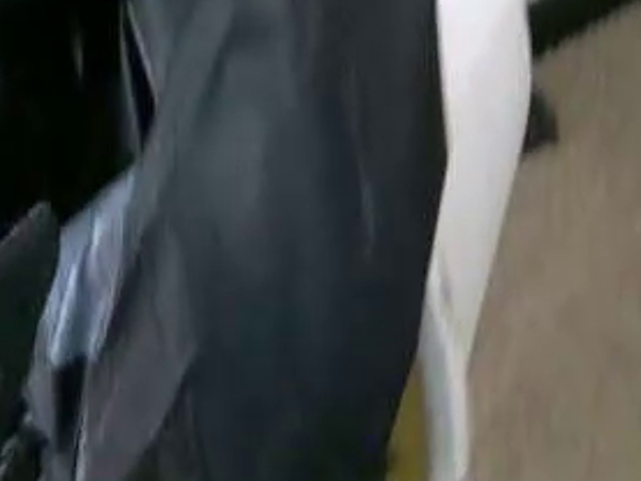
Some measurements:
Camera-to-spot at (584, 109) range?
62.2 cm.
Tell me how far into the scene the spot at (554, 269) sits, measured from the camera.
60.7 cm.
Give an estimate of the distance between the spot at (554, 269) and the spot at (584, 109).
10.4 cm.
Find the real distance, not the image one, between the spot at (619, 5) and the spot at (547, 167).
11.4 cm.
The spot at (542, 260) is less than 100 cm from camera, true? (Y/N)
Y.
